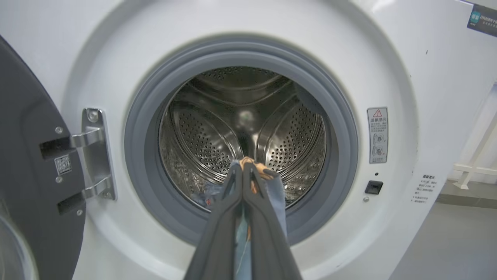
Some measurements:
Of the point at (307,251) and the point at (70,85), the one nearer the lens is the point at (70,85).
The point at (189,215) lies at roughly 12.4 inches from the camera.
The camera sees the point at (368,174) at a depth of 9.9 inches.
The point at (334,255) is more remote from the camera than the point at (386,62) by 3.7 inches.
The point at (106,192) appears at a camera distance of 9.5 inches.
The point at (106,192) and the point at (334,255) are 13.5 inches apart.
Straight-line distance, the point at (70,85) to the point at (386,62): 13.3 inches.
